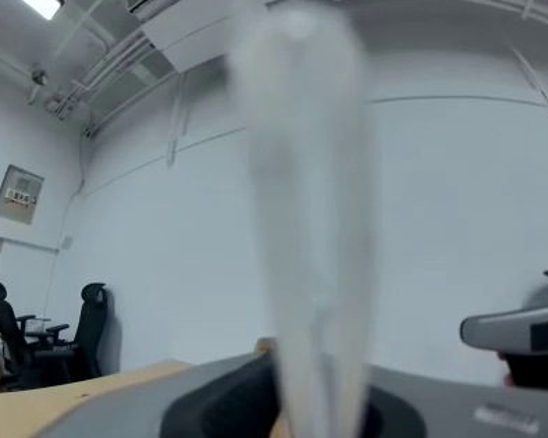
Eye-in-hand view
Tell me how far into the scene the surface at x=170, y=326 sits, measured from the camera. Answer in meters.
0.996 meters
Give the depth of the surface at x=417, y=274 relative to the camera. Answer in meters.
0.677 meters
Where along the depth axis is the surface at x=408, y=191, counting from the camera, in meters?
0.796 meters
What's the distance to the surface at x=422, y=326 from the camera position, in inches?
23.9 inches
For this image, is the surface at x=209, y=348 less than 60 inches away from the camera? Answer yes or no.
Yes
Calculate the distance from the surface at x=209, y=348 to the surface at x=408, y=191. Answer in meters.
1.154 meters
